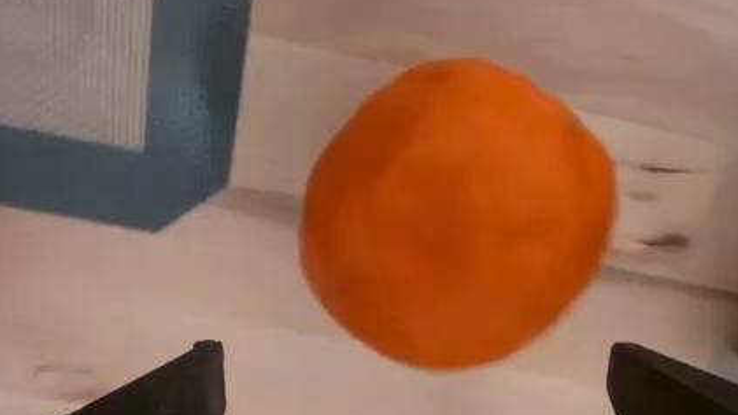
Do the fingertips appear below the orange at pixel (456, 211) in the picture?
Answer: yes
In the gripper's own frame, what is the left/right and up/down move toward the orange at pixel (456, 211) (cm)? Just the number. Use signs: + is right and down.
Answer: (0.7, -2.6)
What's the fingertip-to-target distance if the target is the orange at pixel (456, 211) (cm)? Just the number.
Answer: 3.2
